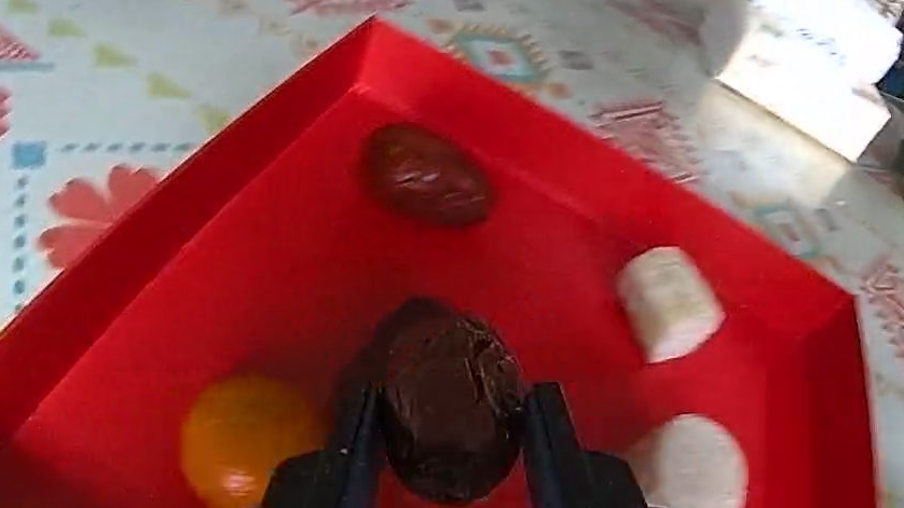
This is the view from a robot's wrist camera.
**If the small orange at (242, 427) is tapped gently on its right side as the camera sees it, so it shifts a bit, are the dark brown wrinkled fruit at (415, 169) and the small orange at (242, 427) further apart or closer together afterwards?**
further apart

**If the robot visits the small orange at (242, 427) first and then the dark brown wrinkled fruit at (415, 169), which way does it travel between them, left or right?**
right

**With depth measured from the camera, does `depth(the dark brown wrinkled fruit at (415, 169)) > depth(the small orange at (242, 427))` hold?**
yes

